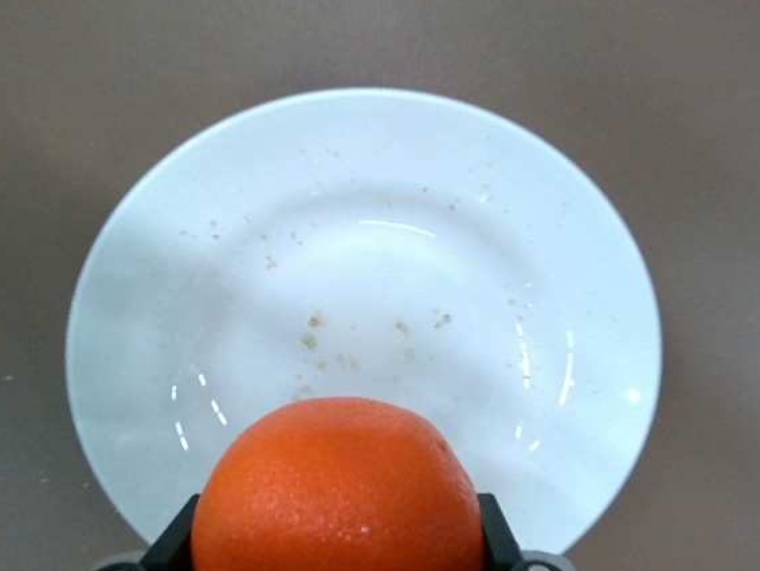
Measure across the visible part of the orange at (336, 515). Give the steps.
Actual span: about 7.0 cm
Edges: (195, 515), (480, 515)
Span in the image = 480 - 195 = 285 px
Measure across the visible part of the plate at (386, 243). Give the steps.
Actual span: about 21.4 cm
Edges: (71, 309), (658, 325)
Span in the image = sqrt((658 - 71)^2 + (325 - 309)^2) = 587 px
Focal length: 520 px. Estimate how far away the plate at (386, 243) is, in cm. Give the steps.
Distance from the camera = focal length * actual span / span in the image = 520 * 21.4 / 587 = 19.0 cm
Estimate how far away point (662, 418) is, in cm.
24.5
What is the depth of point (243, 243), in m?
0.199
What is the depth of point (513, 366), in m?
0.224
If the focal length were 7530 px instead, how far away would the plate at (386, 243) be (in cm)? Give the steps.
Distance from the camera = focal length * actual span / span in the image = 7530 * 21.4 / 587 = 274.5 cm
